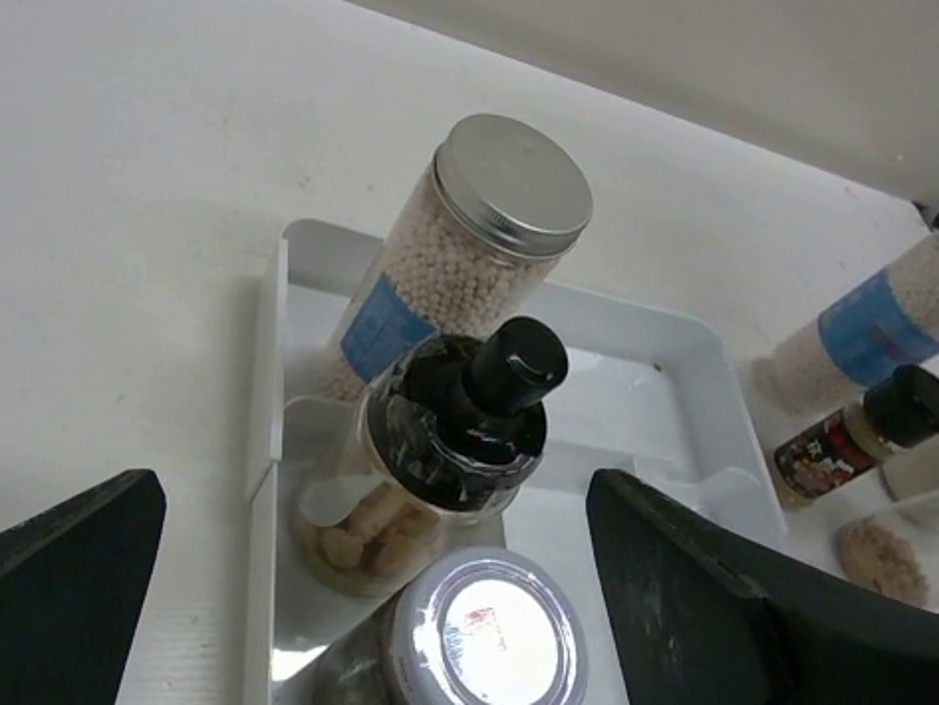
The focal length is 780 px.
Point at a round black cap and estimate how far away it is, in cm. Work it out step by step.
Location: (912, 406)
Opposite edges: (889, 377), (930, 435)
Size in the image = sqrt((930 - 889)^2 + (435 - 377)^2) = 71 px
Physical size ≈ 3.5 cm
Depth = focal length * physical size / size in the image = 780 * 3.5 / 71 = 38.5 cm
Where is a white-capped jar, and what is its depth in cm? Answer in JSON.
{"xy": [461, 678], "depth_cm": 21.7}
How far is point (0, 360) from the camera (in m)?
0.32
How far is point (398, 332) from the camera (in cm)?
30.4
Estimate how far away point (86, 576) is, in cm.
11.5
